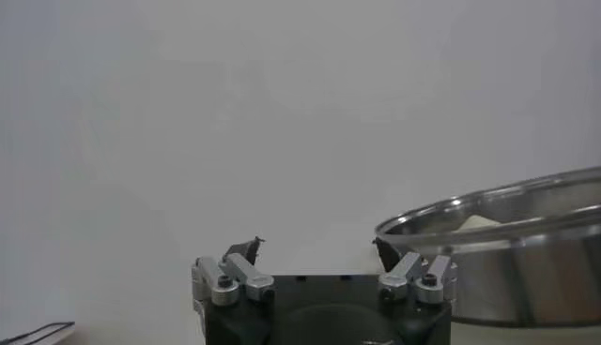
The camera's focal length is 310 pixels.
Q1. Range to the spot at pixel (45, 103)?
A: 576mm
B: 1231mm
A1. A: 576mm

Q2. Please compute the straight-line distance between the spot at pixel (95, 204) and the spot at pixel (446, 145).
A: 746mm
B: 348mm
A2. A: 746mm

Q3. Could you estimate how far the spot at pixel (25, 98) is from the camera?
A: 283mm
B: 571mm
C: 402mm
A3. B: 571mm

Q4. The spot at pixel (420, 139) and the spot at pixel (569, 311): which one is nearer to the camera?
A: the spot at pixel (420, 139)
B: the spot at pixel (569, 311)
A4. B: the spot at pixel (569, 311)

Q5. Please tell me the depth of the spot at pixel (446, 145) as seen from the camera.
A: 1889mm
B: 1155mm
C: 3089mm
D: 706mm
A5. D: 706mm

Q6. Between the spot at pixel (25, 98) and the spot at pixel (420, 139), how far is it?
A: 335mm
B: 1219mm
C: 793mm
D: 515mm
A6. C: 793mm

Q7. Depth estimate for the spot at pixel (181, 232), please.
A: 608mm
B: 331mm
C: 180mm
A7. A: 608mm

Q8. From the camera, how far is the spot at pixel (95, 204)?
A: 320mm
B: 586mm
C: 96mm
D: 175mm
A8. B: 586mm

